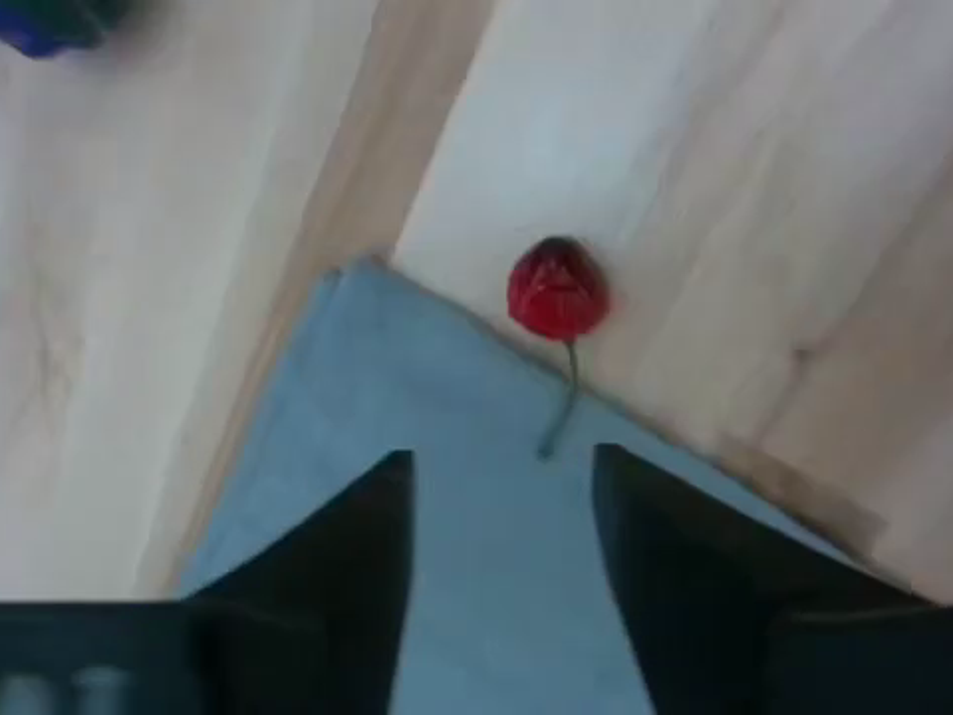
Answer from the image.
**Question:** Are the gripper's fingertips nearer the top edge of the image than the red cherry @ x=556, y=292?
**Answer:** No.

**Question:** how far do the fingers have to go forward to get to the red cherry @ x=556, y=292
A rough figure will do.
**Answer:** Roughly 2 in ahead of the tips.

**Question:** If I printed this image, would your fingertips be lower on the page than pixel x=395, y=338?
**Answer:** Yes.

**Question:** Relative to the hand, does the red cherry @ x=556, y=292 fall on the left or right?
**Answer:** Should be right.

